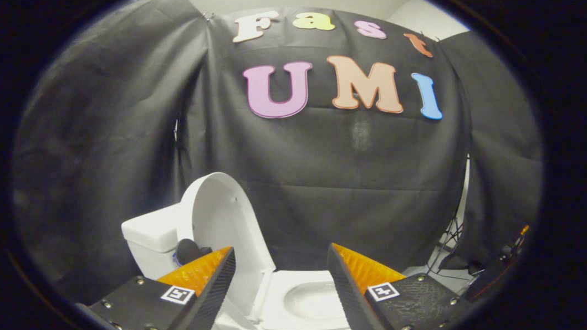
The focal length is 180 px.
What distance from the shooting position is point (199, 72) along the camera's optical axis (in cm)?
68.3

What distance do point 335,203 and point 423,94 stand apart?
78.7cm

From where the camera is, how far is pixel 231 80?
74.0 cm

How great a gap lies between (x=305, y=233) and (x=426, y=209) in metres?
0.606

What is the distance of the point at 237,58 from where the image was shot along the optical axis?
733 mm

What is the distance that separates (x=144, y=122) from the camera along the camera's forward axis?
440 mm

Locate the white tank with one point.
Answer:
(153, 234)

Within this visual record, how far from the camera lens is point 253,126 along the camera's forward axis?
735mm

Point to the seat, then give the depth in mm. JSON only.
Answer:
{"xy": [306, 305], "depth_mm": 370}

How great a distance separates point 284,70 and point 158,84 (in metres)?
0.534

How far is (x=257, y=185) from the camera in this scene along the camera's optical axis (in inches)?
29.28

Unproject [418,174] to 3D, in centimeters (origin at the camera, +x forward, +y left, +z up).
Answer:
(68.7, -57.2, -3.5)

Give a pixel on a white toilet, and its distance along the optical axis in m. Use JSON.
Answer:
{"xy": [278, 312], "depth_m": 0.300}

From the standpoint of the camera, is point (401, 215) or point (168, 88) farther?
point (401, 215)

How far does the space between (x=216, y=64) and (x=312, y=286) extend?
45.27 inches

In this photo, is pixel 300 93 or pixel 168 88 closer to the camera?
pixel 168 88

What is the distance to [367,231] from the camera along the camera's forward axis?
70.1 centimetres

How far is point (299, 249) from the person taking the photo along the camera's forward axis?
727mm

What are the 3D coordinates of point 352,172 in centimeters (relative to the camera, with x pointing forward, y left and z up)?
(71.4, -24.0, -3.2)
